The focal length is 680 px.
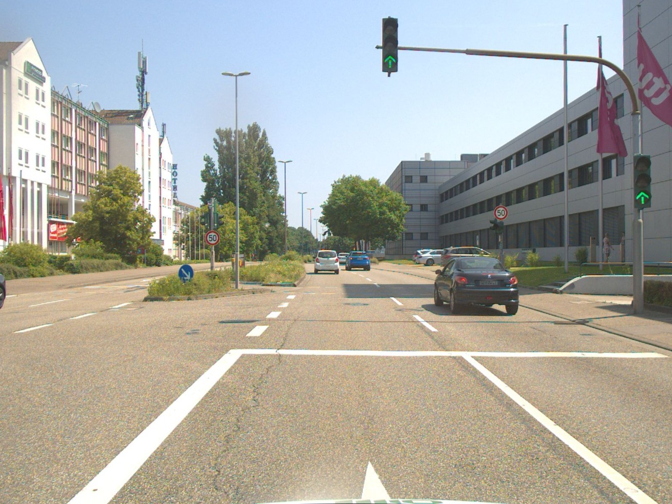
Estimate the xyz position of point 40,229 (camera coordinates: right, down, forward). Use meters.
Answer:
(-27.48, -2.01, 63.72)

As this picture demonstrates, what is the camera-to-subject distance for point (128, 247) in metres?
60.7

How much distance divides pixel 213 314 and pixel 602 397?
10764mm

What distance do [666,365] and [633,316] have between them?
6223 mm

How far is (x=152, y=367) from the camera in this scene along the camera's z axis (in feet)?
29.4

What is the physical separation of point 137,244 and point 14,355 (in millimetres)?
53416

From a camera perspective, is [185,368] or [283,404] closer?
[283,404]

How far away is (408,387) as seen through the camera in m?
7.69

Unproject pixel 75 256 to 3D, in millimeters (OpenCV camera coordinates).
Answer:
(-22128, 348, 58150)

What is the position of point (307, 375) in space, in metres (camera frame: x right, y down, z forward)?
(-0.35, 1.45, 8.36)

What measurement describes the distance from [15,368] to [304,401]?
4.30 m

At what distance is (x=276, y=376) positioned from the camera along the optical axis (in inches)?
327

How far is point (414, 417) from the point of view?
20.7 ft

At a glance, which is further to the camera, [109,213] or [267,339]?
[109,213]

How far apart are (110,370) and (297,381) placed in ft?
8.01

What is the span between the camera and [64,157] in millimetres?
69746

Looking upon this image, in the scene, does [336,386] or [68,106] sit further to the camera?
[68,106]

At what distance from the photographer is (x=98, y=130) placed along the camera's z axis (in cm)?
7990

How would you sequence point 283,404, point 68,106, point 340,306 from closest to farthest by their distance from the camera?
point 283,404
point 340,306
point 68,106

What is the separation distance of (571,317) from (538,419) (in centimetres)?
993

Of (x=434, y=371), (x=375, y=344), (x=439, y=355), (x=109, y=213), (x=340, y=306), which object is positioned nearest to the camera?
(x=434, y=371)

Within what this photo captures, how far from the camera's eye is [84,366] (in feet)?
29.5

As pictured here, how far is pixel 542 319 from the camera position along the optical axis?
1545cm
